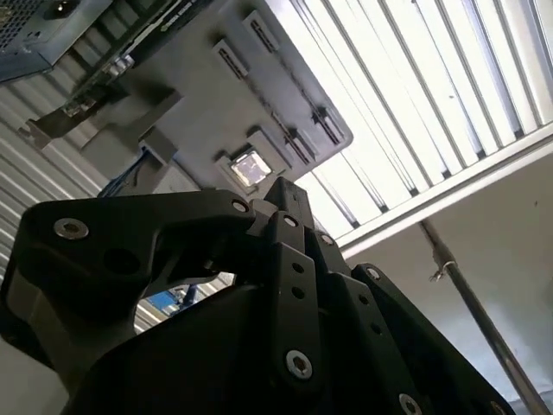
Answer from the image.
Please compare point <344, 111> and point <49, 359> and say which is nearer to the camera. Reply in plain English. -> Looks like point <49, 359>.
Looking at this photo, is point <65, 257> farther from the camera than point <434, 163>? -> No
Next, the distance between point <434, 163> and point <65, 257>. Roughly is fine. Reply in plain English. -> The distance is about 39 centimeters.
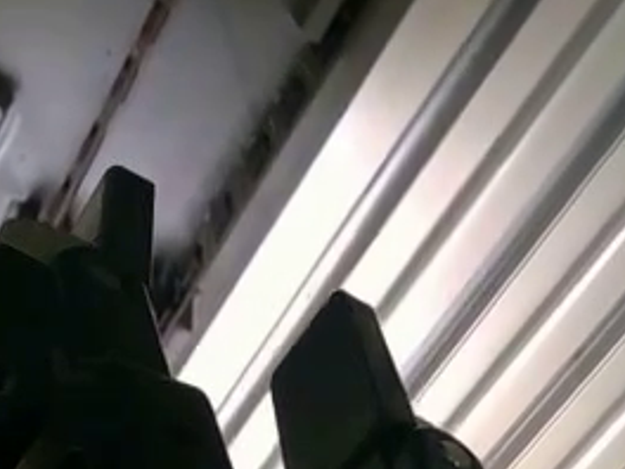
Please compare point <140, 110> and point <304, 451> and say which is nearer to the camera. Reply in plain English. -> Looks like point <304, 451>.
Looking at this photo, is point <133, 195> farther from the camera than point <290, 190>? -> No
Next, the distance between point <370, 261> and point <124, 20>. Roughly is fine. Reply in plain English. -> The distance is about 9 centimeters.
